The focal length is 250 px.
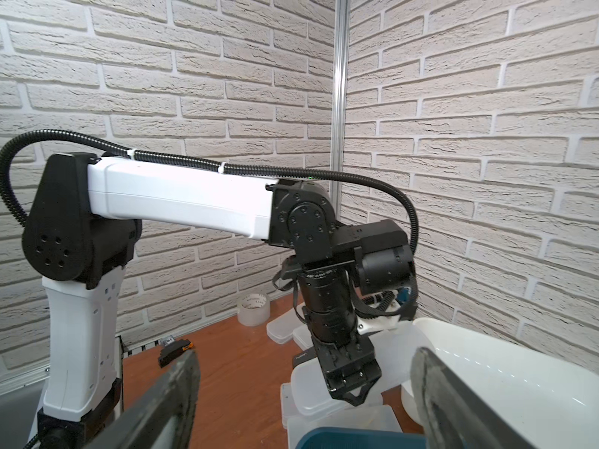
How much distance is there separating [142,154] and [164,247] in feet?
1.662

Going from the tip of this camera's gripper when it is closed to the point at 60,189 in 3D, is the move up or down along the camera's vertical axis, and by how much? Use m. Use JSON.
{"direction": "up", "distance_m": 0.079}

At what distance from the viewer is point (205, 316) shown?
2.625ft

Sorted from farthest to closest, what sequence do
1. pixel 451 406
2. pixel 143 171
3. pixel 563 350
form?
1. pixel 563 350
2. pixel 143 171
3. pixel 451 406

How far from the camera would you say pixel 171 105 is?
2.097 ft

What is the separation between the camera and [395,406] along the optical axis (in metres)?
0.490

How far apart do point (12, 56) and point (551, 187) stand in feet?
3.457

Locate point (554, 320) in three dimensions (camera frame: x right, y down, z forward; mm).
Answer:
(523, 182, 500)

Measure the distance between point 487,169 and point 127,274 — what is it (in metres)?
0.903

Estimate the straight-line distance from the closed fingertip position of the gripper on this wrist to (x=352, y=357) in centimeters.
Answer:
24.0

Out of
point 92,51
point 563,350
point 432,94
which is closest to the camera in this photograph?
point 563,350

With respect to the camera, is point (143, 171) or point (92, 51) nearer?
point (143, 171)

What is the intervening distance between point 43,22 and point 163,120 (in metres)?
0.240

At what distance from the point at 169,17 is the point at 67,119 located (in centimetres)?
31.4

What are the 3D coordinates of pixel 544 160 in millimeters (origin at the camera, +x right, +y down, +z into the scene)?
(487, -119, 480)

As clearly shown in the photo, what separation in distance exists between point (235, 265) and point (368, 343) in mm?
581

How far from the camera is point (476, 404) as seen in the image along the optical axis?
0.070 m

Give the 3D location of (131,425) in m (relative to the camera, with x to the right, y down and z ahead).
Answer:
(-0.040, 0.045, 0.063)

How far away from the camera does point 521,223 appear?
524 millimetres

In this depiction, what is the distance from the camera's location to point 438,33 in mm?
611

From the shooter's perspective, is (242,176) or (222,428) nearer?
(242,176)

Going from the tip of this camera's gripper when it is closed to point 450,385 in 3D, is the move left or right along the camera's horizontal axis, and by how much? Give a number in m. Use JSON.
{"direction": "right", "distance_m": 0.044}

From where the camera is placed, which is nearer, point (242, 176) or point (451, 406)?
point (451, 406)

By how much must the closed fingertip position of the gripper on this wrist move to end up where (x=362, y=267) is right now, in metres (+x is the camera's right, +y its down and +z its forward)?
(0.061, -0.008, 0.161)

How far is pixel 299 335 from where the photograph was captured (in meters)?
0.654

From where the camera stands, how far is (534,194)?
500 millimetres

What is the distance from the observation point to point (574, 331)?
0.478 metres
